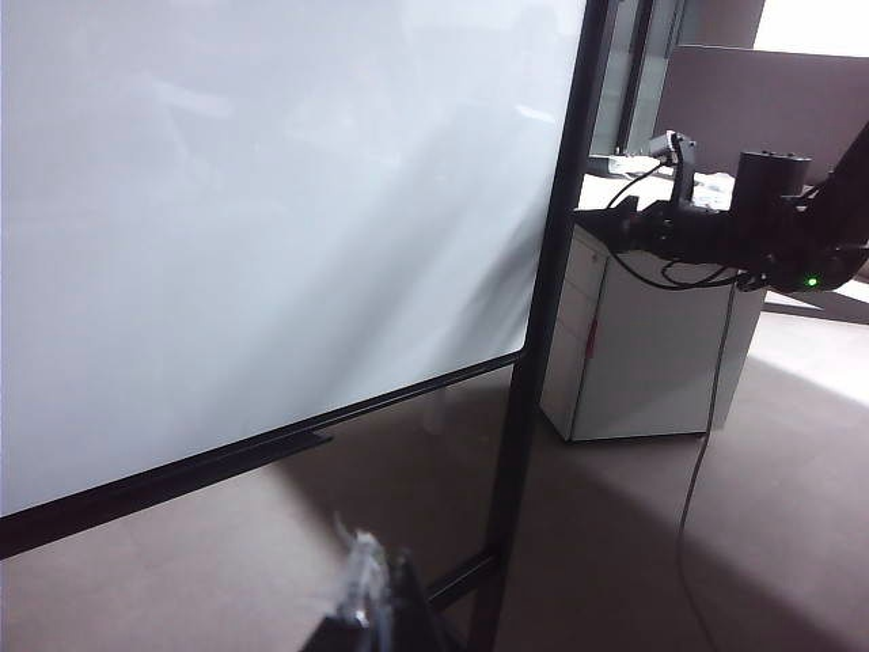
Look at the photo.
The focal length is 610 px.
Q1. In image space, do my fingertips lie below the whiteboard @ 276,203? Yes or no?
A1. Yes.

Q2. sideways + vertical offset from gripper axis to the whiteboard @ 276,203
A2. Left by 0.125m, down by 0.067m.

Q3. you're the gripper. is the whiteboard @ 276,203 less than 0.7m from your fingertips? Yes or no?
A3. Yes.

